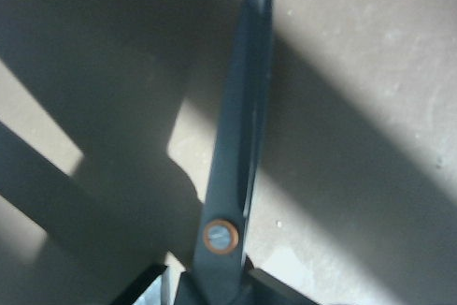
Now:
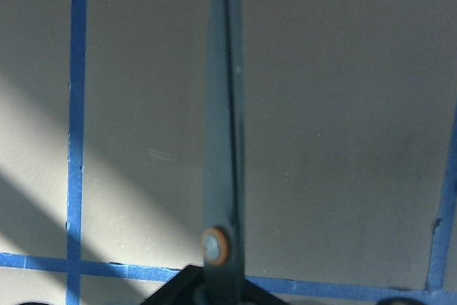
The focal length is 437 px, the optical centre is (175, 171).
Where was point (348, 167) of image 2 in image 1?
out of view
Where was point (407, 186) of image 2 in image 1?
out of view
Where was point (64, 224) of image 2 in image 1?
out of view
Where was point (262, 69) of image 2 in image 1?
out of view
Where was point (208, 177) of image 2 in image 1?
moved
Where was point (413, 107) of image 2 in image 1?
out of view
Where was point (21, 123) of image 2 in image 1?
out of view
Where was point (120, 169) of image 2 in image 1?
out of view
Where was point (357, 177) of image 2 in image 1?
out of view
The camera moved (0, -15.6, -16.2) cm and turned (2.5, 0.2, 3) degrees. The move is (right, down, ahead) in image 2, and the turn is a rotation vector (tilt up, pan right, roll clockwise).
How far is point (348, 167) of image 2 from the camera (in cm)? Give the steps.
Same point in image 1: out of view, so can't triangulate
Depth by eye: about 26.5 cm
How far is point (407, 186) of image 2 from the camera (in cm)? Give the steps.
Same point in image 1: out of view, so can't triangulate
Depth by eye: about 26.4 cm
